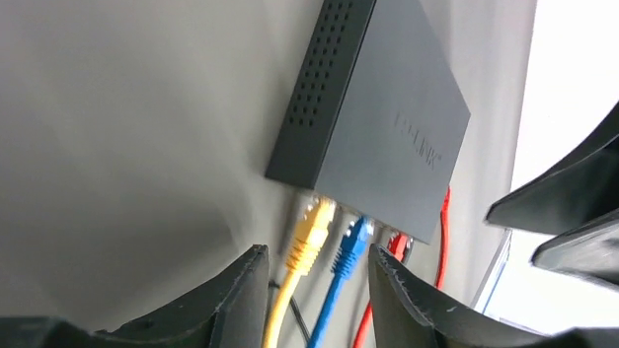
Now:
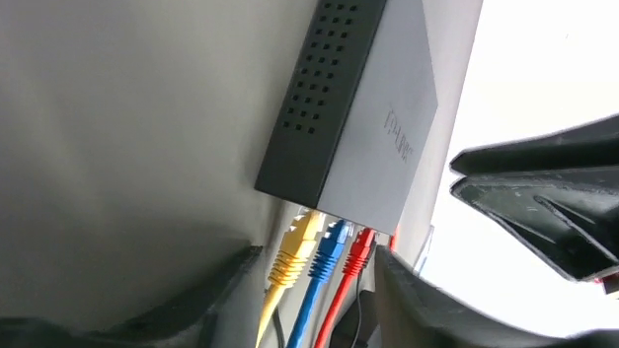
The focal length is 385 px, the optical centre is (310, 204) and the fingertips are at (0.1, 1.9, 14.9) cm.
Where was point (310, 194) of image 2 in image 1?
[309, 177]
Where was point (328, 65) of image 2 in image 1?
[325, 65]
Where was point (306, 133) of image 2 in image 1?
[307, 126]
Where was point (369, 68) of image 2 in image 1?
[362, 63]
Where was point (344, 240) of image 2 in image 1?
[365, 238]
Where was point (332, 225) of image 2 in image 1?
[353, 223]
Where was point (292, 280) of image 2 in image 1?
[306, 267]
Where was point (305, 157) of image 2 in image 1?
[305, 147]
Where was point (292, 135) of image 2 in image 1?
[296, 129]
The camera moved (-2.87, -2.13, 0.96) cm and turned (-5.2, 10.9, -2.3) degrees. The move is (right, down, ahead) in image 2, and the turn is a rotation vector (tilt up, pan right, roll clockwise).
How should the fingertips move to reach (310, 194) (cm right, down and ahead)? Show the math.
In image 1: (309, 177)
Lens distortion: small
Without the rotation = (309, 177) rotated by (5.2, -10.9, 2.3) degrees = (236, 139)
Disparity in x = 236 - 310 = -74 px
Pixels from centre = 236 - 310 = -74 px
Depth = (focal length × move right - pixels from centre × move ahead) / disparity = (385 × (-2.87) - (-74) × 0.96) / (-74) = (-1104.95 - (-71.04)) / (-74) = -1033.91 / (-74) = 14.0 cm
Right of the camera = (x - centre x) × depth / focal length = (310 - 310) × 14.0 / 385 = 0.0 cm
Down from the camera = (y - centre y) × depth / focal length = (194 - 204) × 14.0 / 385 = -0.4 cm
Offset = (right, down, depth) - fingertips = (0.0, -0.4, 14.0) - (0.1, 1.9, 14.9) = (-0.1, -2.3, -0.9) cm
Between the fingers? no
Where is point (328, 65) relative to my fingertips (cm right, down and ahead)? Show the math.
In image 1: (325, 65)
Lens distortion: small
Without the rotation = (325, 65) rotated by (5.2, -10.9, 2.3) degrees = (257, 22)
Disparity in x = 257 - 328 = -71 px
Pixels from centre = 257 - 310 = -53 px
Depth = (focal length × move right - pixels from centre × move ahead) / disparity = (385 × (-2.87) - (-53) × 0.96) / (-71) = (-1104.95 - (-50.88)) / (-71) = -1054.07 / (-71) = 14.8 cm
Right of the camera = (x - centre x) × depth / focal length = (328 - 310) × 14.8 / 385 = 0.7 cm
Down from the camera = (y - centre y) × depth / focal length = (65 - 204) × 14.8 / 385 = -5.3 cm
Offset = (right, down, depth) - fingertips = (0.7, -5.3, 14.8) - (0.1, 1.9, 14.9) = (0.6, -7.2, -0.1) cm
Between the fingers? no
